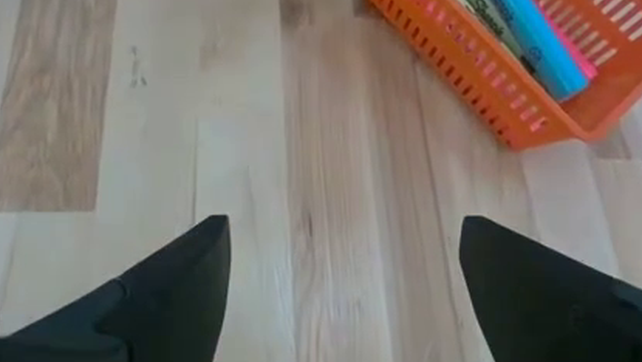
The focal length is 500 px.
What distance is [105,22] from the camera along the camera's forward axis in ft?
0.809

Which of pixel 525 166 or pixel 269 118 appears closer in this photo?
pixel 269 118

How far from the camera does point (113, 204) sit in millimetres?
220

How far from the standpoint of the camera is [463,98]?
280 mm

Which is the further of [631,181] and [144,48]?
[631,181]

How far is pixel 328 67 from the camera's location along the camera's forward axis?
27.0 cm

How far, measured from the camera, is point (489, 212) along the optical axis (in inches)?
10.40

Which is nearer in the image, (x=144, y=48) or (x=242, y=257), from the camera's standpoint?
(x=242, y=257)

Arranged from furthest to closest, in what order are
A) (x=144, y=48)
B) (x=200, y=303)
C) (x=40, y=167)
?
(x=144, y=48), (x=40, y=167), (x=200, y=303)

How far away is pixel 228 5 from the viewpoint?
267 millimetres

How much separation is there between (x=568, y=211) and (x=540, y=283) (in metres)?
0.221

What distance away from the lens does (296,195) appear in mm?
242

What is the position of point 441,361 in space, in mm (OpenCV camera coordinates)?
(54, 81, 234)

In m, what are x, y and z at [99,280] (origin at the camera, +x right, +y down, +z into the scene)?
(-0.093, 0.042, 0.209)

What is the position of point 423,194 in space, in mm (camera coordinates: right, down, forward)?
(51, 6, 259)

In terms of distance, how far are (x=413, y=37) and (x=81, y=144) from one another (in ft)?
0.597

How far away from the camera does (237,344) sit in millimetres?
215

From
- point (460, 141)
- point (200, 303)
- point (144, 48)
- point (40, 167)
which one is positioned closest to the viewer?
point (200, 303)

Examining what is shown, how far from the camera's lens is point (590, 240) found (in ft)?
0.896

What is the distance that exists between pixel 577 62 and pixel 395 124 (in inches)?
4.42

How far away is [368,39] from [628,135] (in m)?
0.166

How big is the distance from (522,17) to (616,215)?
12.0 cm

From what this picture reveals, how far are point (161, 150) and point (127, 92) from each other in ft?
0.115
